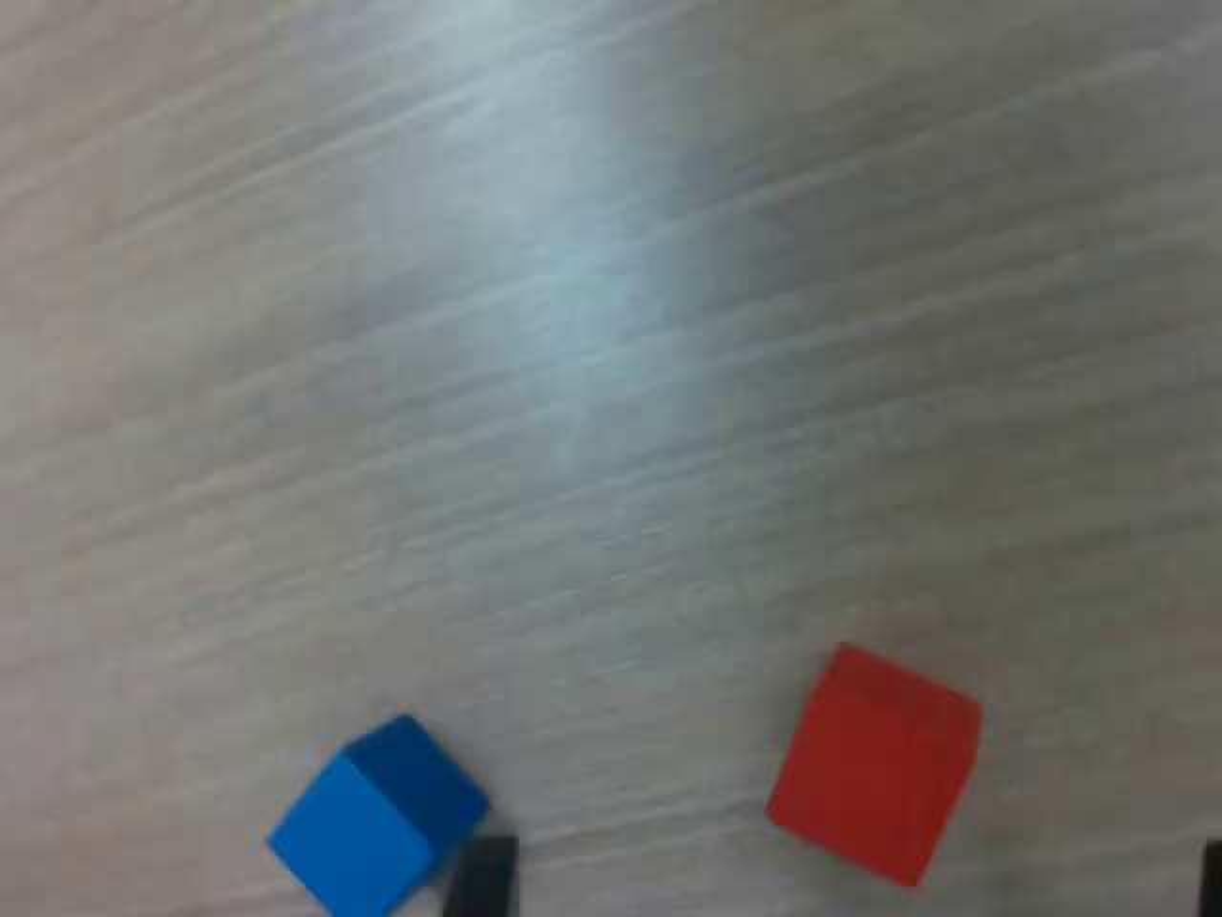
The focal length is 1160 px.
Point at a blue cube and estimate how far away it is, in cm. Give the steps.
Position in the image: (392, 810)
Endpoints: (326, 767), (428, 875)
Apparent size = sqrt((428 - 326)^2 + (875 - 767)^2) = 149 px
Real size: about 2.7 cm
Distance from the camera = focal length * real size / apparent size = 1160 * 2.7 / 149 = 21.0 cm
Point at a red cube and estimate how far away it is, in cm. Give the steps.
Position in the image: (881, 759)
Endpoints: (836, 853), (917, 676)
Apparent size = sqrt((917 - 836)^2 + (853 - 676)^2) = 195 px
Real size: about 3.3 cm
Distance from the camera = focal length * real size / apparent size = 1160 * 3.3 / 195 = 19.6 cm
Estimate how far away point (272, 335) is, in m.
0.238
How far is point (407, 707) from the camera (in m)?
0.236
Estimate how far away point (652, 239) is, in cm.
21.0
